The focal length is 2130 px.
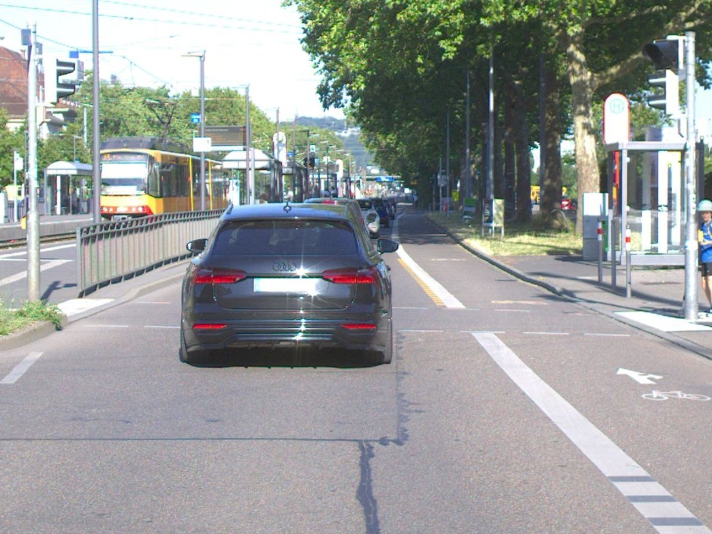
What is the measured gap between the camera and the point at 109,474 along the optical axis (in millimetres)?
11731

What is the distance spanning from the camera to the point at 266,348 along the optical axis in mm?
17687

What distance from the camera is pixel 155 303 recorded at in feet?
94.2

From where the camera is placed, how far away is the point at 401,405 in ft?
51.9

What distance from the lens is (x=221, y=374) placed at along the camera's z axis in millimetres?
18203

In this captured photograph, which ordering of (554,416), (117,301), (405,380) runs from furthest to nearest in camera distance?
1. (117,301)
2. (405,380)
3. (554,416)

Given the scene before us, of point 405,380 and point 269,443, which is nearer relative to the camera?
point 269,443

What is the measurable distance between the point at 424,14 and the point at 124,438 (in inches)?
1610

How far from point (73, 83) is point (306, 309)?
9260mm

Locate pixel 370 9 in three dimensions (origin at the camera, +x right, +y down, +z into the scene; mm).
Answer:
(387, -6830, 56823)

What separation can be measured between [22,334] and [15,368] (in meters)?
1.15

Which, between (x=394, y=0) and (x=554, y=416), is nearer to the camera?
(x=554, y=416)

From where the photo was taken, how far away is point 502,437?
14.0 meters

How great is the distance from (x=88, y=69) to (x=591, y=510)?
643 inches

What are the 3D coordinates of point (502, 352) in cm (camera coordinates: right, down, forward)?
(143, 83, 2086)

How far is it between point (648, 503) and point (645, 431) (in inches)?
134

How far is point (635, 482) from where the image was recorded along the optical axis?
38.4ft

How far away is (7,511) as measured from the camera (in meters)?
10.5

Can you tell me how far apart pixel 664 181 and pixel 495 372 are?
998 inches

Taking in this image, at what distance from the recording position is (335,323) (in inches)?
694

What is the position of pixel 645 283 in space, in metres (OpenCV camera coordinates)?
(4.98, 0.27, 36.70)

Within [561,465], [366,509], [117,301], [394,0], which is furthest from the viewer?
[394,0]

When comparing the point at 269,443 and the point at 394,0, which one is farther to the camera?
the point at 394,0
